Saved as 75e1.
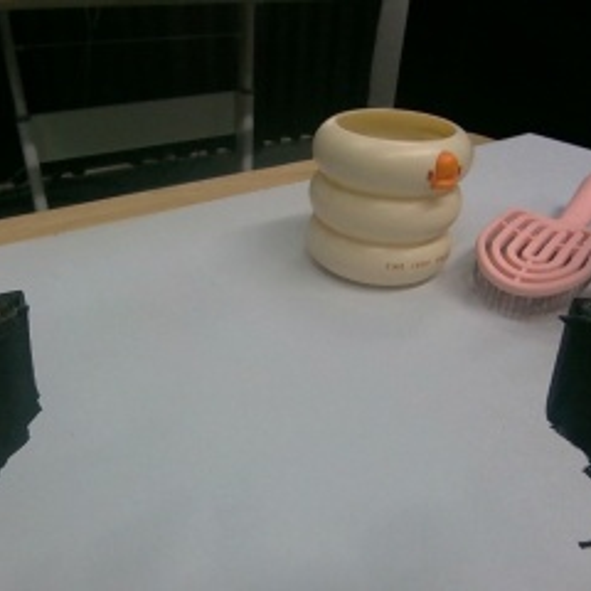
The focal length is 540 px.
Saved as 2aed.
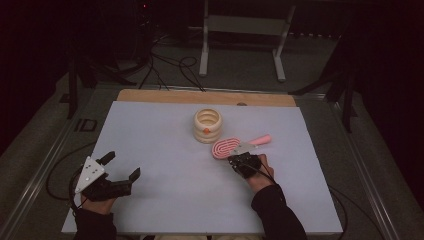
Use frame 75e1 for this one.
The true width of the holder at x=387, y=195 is 9.8cm.
